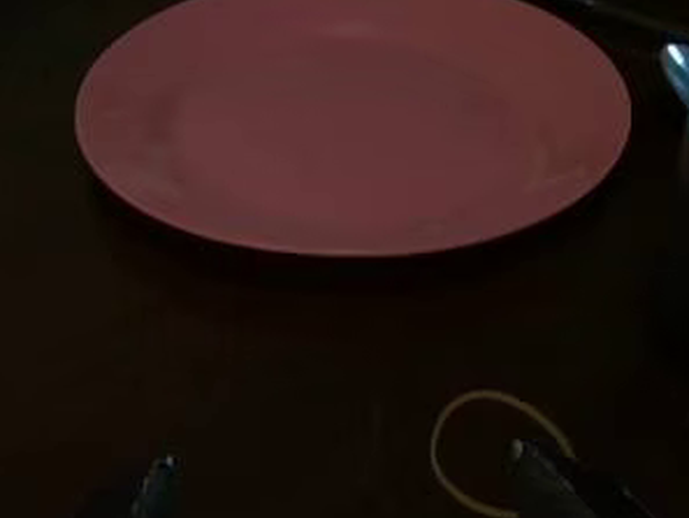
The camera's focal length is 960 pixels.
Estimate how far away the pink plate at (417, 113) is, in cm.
35.7
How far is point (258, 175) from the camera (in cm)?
34.0
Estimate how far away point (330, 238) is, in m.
0.301
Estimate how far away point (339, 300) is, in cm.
29.4
